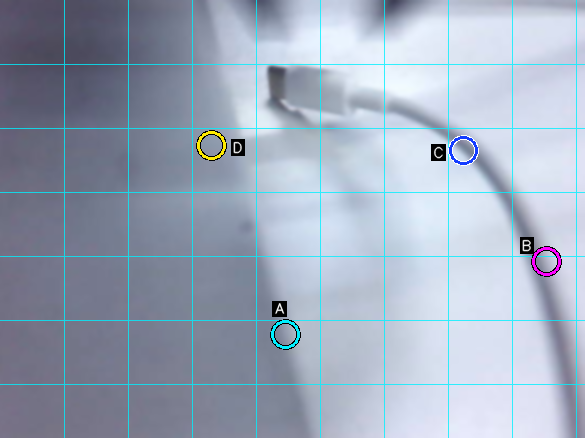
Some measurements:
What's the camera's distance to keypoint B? Approximately 4.4 inches
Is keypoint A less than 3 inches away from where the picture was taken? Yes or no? No
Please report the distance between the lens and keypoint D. Approximately 4.4 inches
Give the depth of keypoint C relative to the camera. Approximately 4.8 inches
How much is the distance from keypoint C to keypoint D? Approximately 2.4 inches
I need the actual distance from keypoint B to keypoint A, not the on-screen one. Approximately 2.4 inches
